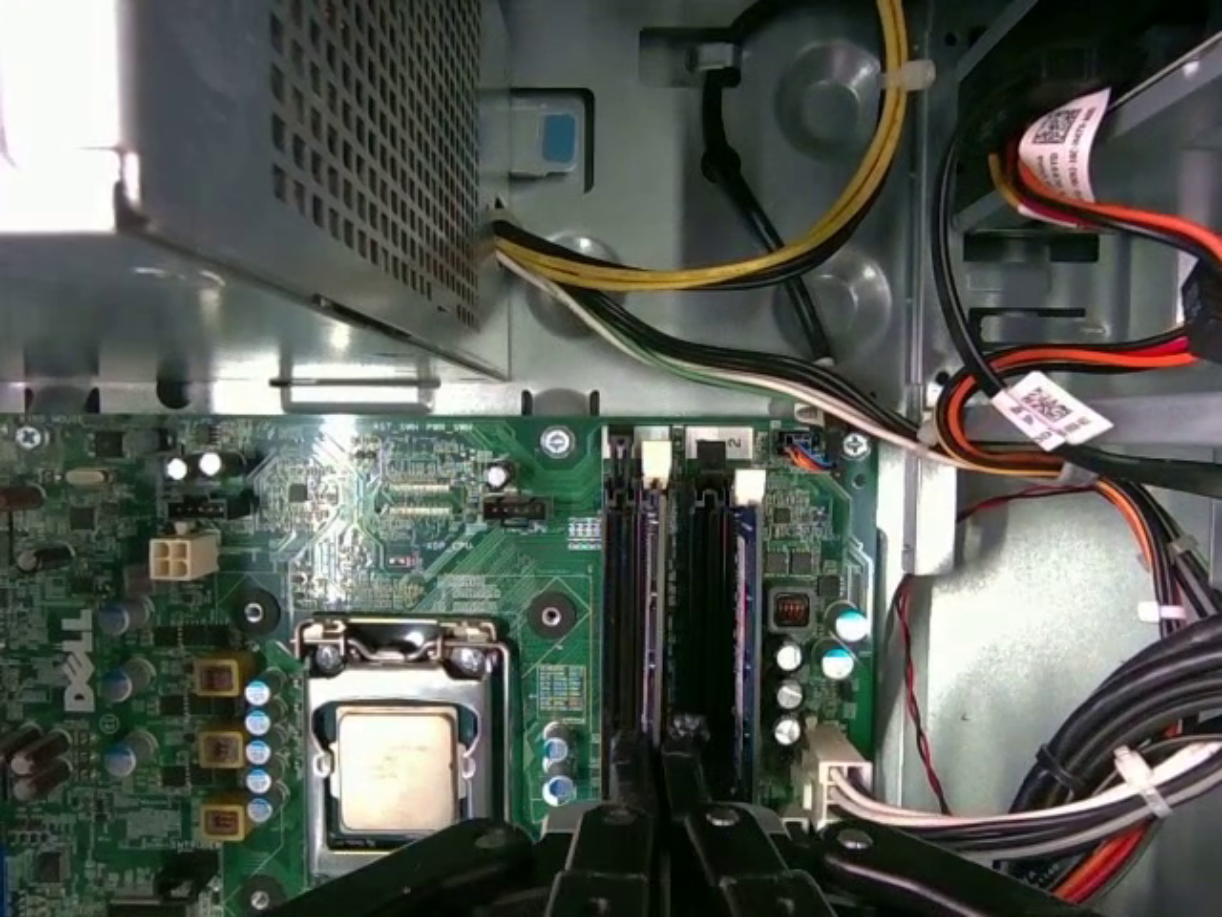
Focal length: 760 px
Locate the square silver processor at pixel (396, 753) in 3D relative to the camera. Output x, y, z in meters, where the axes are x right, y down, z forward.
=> (-0.052, 0.070, 0.185)
